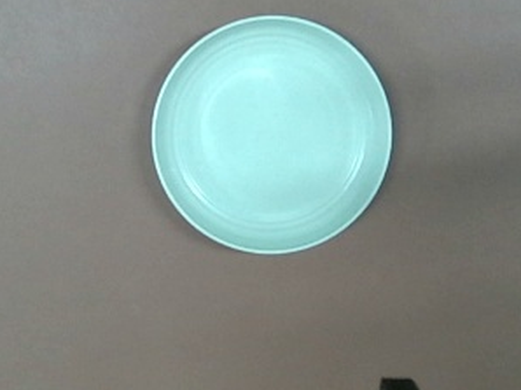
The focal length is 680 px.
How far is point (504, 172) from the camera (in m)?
0.535
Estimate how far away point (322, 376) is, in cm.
56.7
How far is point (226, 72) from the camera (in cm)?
53.1
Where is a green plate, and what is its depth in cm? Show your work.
Position in the image: (273, 118)
Endpoints: (152, 134), (390, 134)
Apparent span = 390 - 152 = 238 px
Actual span ≈ 18.4 cm
Distance from the camera = focal length × actual span / apparent span = 680 × 18.4 / 238 = 52.6 cm
